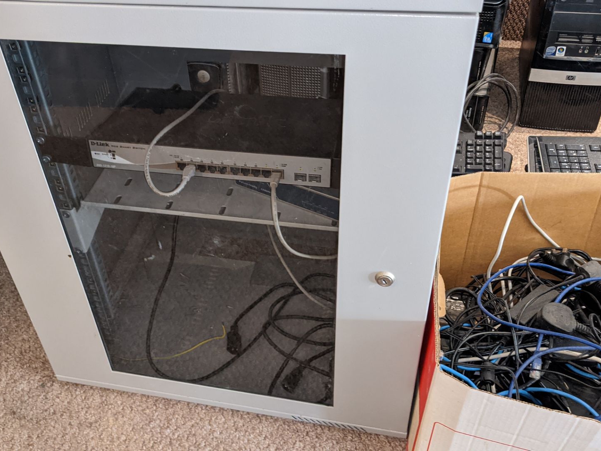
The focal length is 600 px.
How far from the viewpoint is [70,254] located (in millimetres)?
752

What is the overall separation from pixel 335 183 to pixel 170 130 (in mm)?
191

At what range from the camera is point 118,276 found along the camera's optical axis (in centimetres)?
84

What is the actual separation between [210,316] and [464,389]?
384mm

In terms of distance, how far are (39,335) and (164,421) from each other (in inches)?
9.2

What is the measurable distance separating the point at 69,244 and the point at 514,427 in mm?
557

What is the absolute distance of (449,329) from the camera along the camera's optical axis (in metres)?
0.76

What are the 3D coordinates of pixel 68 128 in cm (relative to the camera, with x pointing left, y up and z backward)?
(27, 11, -67)

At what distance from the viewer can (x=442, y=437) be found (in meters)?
0.69

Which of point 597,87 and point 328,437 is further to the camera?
point 597,87

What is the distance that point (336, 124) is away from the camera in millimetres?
593

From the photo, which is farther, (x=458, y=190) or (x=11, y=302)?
(x=11, y=302)

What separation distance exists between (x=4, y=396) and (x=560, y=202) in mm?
899

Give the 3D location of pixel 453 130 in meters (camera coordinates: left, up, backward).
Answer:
(-0.14, 0.09, -0.56)

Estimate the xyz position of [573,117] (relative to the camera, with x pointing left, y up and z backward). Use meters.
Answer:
(-0.50, 0.20, -1.12)

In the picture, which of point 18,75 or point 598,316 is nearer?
point 18,75

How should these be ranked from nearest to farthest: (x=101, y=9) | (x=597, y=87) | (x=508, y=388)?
(x=101, y=9)
(x=508, y=388)
(x=597, y=87)

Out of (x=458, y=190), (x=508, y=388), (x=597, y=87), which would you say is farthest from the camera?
(x=597, y=87)

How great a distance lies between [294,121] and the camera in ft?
2.07

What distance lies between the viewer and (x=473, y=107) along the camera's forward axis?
3.63ft

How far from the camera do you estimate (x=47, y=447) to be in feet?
2.90

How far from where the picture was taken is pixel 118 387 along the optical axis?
950 millimetres

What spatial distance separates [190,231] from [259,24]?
33cm
